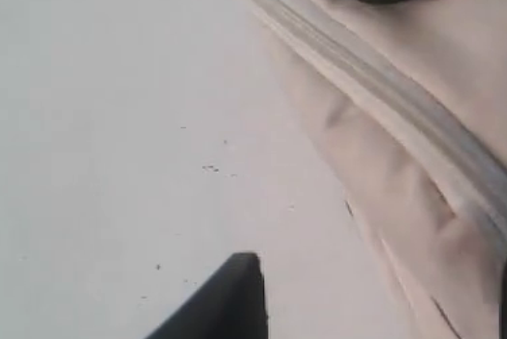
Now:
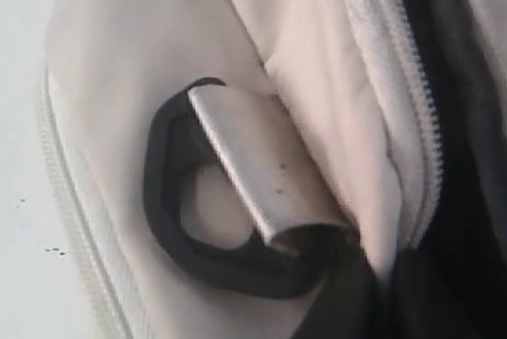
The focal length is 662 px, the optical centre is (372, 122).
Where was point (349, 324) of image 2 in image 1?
on the gripper
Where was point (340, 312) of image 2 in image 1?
on the gripper
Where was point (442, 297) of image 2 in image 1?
on the gripper
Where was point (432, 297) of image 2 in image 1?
on the gripper
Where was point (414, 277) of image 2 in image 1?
on the gripper
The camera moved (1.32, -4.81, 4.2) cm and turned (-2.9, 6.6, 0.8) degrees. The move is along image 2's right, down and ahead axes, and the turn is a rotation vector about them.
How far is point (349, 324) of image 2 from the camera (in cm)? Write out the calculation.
Match in image 1: it moves with the camera, so can't triangulate
Depth ≈ 8.9 cm
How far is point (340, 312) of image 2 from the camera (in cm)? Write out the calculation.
Match in image 1: it moves with the camera, so can't triangulate
Depth ≈ 9.3 cm
